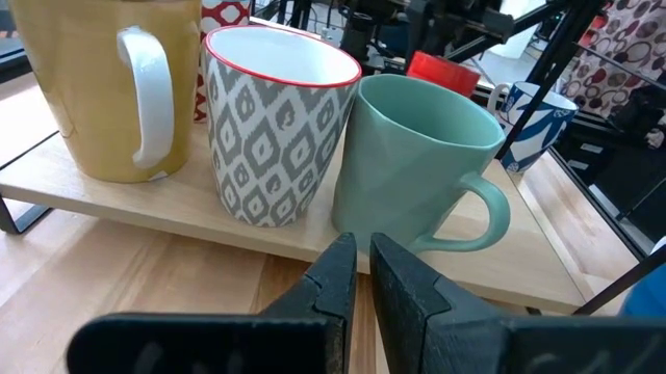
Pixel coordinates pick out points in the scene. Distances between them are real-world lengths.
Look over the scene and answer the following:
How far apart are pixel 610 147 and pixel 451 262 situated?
2.348ft

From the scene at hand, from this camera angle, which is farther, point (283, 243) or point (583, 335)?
point (283, 243)

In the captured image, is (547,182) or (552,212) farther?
(547,182)

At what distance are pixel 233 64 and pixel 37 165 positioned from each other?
168 millimetres

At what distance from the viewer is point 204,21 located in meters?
0.24

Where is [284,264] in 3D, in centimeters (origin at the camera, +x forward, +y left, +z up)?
(25.9, 3.9, -5.7)

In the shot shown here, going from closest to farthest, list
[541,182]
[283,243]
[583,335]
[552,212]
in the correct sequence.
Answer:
[583,335]
[283,243]
[552,212]
[541,182]

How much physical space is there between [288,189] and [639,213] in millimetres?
3129

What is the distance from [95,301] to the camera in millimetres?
203

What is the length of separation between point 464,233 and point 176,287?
217 millimetres

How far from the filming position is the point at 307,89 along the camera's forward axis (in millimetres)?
156

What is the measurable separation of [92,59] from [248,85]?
3.28 inches

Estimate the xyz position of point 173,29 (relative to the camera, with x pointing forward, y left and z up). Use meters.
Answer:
(0.175, 0.085, 0.084)

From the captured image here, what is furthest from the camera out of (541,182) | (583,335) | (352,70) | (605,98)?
(605,98)

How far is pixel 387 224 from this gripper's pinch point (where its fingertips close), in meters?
0.09

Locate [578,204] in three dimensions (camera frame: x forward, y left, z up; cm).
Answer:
(45.9, -33.4, -2.0)

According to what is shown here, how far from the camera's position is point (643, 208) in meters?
2.38

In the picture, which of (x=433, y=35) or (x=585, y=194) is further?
(x=585, y=194)

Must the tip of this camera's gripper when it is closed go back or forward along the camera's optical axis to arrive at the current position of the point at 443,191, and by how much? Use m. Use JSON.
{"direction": "forward", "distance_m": 0.068}

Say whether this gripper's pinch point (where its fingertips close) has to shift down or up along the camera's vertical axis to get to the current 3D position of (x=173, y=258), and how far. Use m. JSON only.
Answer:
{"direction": "down", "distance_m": 0.030}

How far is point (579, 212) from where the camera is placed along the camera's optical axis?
1.447 ft

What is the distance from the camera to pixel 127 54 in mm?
163

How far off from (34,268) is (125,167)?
8.4cm

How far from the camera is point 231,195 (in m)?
0.21

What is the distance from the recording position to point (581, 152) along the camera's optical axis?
0.72 m

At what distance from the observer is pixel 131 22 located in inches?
6.28

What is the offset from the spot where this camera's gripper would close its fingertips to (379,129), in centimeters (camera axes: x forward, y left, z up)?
(6.1, -1.2, 5.0)
